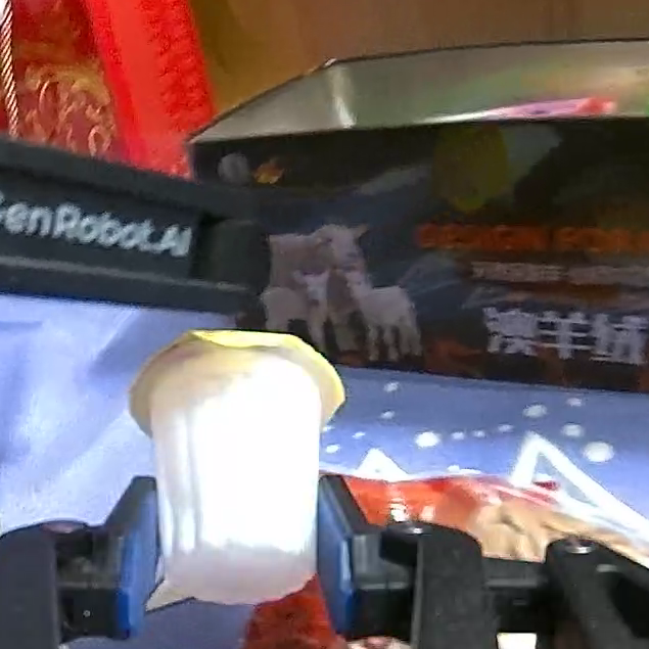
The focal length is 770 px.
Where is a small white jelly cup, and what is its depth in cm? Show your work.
Pixel: (233, 411)
Opposite edges: (215, 602), (243, 332)
Span in pixels = √((243 - 215)² + (602 - 332)²) = 271 px
Actual span ≈ 5.0 cm
Depth = focal length · actual span / span in pixels = 770 · 5.0 / 271 = 14.2 cm
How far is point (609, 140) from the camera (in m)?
0.175
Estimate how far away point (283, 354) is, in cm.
14.2
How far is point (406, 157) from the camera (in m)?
0.210
